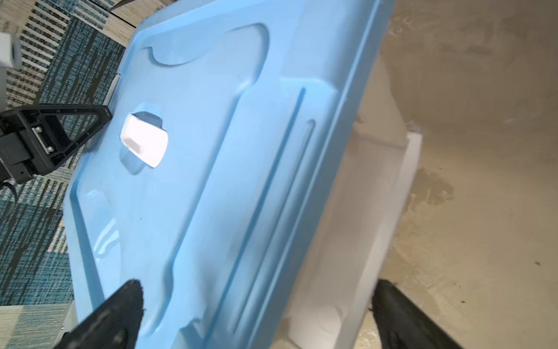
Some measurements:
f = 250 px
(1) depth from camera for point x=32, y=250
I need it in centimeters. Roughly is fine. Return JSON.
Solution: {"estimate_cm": 61}
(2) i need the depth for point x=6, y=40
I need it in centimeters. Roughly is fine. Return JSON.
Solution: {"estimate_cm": 22}
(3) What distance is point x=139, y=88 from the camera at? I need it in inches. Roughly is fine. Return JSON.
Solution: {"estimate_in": 9}
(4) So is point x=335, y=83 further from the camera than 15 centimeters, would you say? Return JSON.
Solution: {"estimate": false}
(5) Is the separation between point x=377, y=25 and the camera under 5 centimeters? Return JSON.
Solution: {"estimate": false}
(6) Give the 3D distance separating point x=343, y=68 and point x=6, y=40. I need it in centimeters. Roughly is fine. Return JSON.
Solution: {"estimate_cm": 34}
